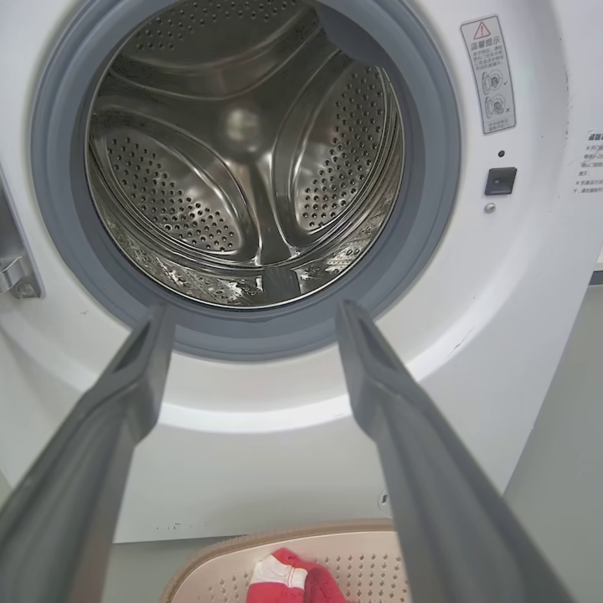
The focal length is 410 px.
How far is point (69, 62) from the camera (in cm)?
28.1
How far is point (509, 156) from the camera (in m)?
0.325
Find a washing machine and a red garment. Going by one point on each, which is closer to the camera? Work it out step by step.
Washing machine: at (28, 168), depth ≈ 31.7 cm
Red garment: at (289, 580), depth ≈ 40.5 cm
Compare the depths: 31.7 < 40.5
Answer: washing machine
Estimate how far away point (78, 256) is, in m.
0.354
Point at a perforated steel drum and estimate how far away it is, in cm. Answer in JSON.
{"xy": [244, 136], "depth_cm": 68.2}
